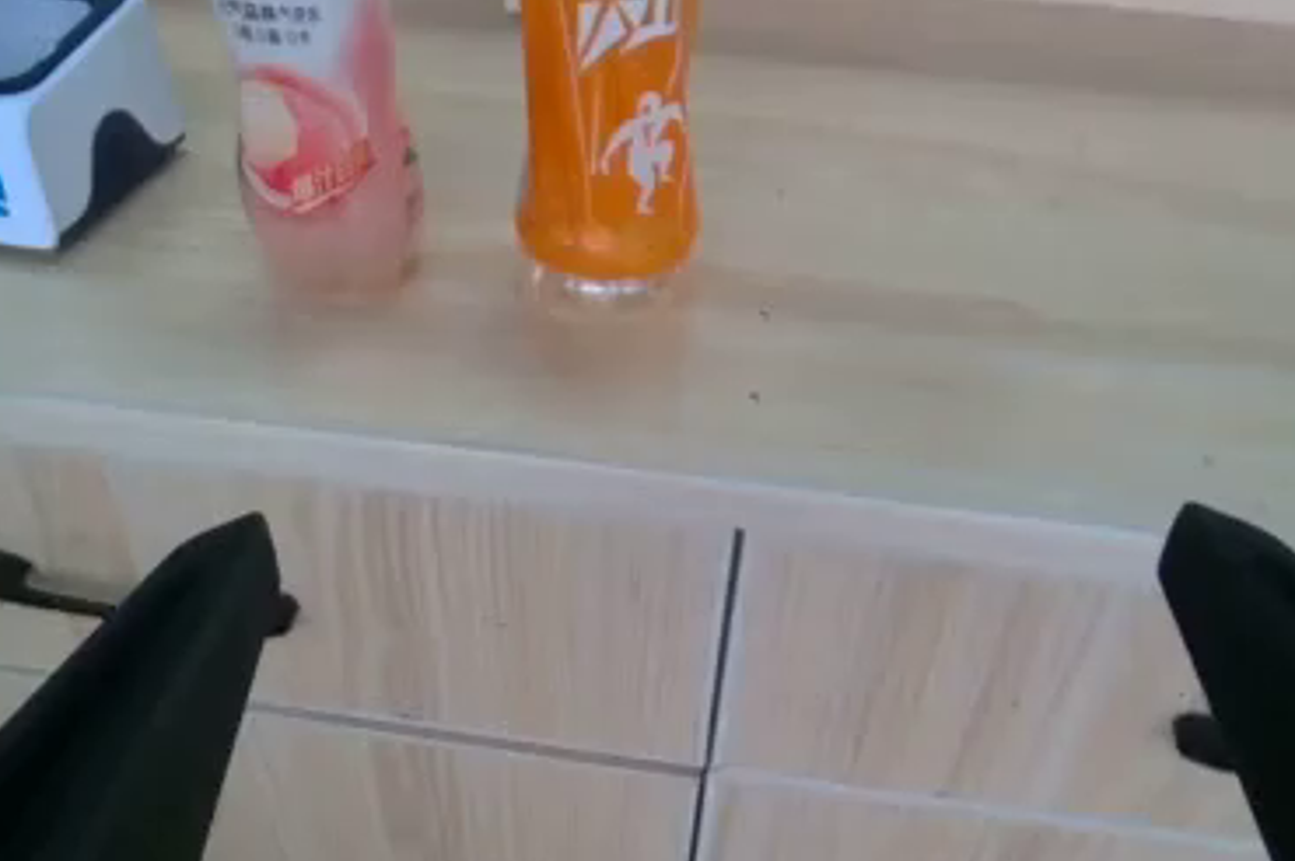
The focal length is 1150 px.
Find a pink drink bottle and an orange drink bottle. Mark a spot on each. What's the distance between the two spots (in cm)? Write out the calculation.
Pink drink bottle: at (316, 124), depth ≈ 38.4 cm
Orange drink bottle: at (603, 124), depth ≈ 37.9 cm
Gap in the image plane ≈ 9.7 cm
Depth gap = 38.4 - 37.9 = 0.5 cm
Straight-line distance = √(gap in the image plane² + depth gap²) = √(9.7² + 0.5²) = 9.7 cm
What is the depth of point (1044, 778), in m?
0.452
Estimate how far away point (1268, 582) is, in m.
0.108
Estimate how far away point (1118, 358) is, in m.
0.428
